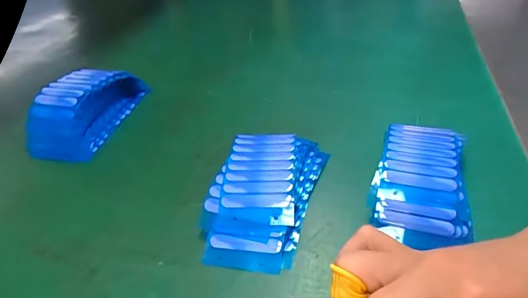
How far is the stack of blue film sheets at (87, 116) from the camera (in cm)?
44.9
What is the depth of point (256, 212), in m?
0.31
